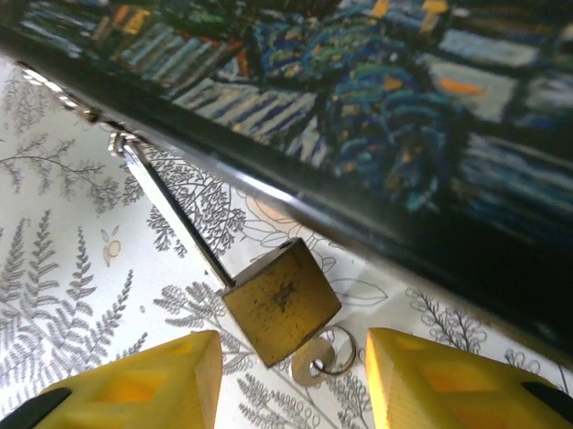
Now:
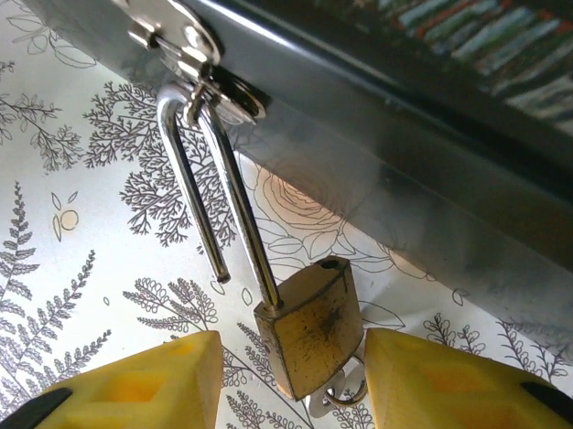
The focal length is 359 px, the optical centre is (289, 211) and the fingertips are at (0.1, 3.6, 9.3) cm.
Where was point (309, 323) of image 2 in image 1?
[259, 297]
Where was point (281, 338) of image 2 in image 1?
[235, 312]
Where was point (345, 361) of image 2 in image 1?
[315, 331]
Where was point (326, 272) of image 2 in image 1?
[278, 252]
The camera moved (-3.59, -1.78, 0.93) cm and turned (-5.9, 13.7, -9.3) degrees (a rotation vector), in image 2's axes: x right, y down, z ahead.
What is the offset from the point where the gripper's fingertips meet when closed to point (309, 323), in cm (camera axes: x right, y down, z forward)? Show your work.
In image 1: (259, 297)
Lens distortion: small
With the camera's turn undone = (259, 297) rotated by (5.9, -13.7, 9.3) degrees = (159, 249)
Parallax in x = 159 - 309 = -150 px
Pixels from centre = 159 - 289 = -130 px
Depth = (focal length * move right - pixels from centre * move ahead) / parallax = (359 * (-3.59) - (-130) * 0.93) / (-150) = (-1288.81 - (-120.9)) / (-150) = -1167.91 / (-150) = 7.8 cm
Right of the camera = (x - centre x) * depth / focal length = (309 - 289) * 7.8 / 359 = 0.4 cm
Down from the camera = (y - centre y) * depth / focal length = (323 - 211) * 7.8 / 359 = 2.4 cm
Offset = (right, down, depth) - fingertips = (0.4, 2.4, 7.8) - (0.1, 3.6, 9.3) = (0.3, -1.2, -1.5) cm
Between the fingers? maybe
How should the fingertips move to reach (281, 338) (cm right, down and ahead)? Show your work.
In image 1: (235, 312)
Lens distortion: small
With the camera's turn undone = (235, 312) rotated by (5.9, -13.7, 9.3) degrees = (131, 261)
Parallax in x = 131 - 281 = -150 px
Pixels from centre = 131 - 289 = -158 px
Depth = (focal length * move right - pixels from centre * move ahead) / parallax = (359 * (-3.59) - (-158) * 0.93) / (-150) = (-1288.81 - (-146.94)) / (-150) = -1141.87 / (-150) = 7.6 cm
Right of the camera = (x - centre x) * depth / focal length = (281 - 289) * 7.6 / 359 = -0.2 cm
Down from the camera = (y - centre y) * depth / focal length = (338 - 211) * 7.6 / 359 = 2.7 cm
Offset = (right, down, depth) - fingertips = (-0.2, 2.7, 7.6) - (0.1, 3.6, 9.3) = (-0.3, -0.9, -1.7) cm
Between the fingers? maybe
